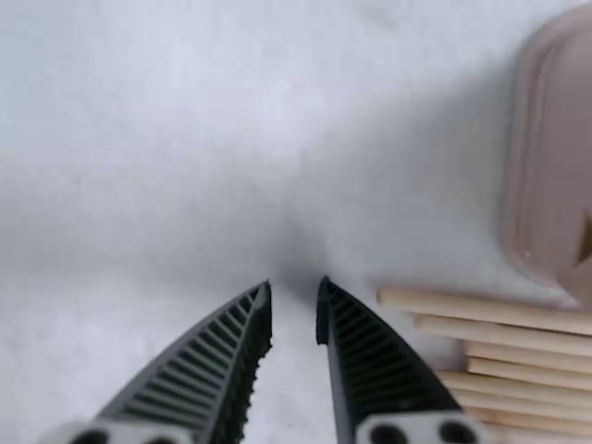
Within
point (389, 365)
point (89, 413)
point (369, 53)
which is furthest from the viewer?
point (89, 413)

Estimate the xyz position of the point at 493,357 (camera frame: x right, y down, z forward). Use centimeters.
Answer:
(6.0, 4.1, 12.7)

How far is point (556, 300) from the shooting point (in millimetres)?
128

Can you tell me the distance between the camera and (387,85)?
0.12 m

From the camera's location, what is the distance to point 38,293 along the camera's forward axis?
0.443 ft

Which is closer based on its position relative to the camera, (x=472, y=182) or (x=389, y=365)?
(x=389, y=365)

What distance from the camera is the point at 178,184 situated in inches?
4.92

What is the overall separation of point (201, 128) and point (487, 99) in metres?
0.08

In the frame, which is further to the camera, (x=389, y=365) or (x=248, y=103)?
(x=248, y=103)

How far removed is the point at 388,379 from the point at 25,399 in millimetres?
130

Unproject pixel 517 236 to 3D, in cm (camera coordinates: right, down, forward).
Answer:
(6.5, 0.4, 12.3)

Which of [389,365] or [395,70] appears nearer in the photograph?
[389,365]

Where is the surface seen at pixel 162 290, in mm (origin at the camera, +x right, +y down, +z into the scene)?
(-43, 21, 133)

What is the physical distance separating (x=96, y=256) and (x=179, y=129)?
0.05 metres

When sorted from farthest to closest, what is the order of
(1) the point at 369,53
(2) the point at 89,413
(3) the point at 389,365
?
(2) the point at 89,413 > (1) the point at 369,53 > (3) the point at 389,365

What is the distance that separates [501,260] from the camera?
0.13 meters

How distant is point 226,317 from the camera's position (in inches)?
4.21

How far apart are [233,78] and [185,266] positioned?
2.30 inches

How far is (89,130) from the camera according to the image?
12.2cm

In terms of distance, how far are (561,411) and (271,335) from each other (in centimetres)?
9.4

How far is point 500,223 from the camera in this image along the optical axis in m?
0.12

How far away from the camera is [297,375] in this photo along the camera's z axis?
0.453ft

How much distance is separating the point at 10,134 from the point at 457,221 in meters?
0.13
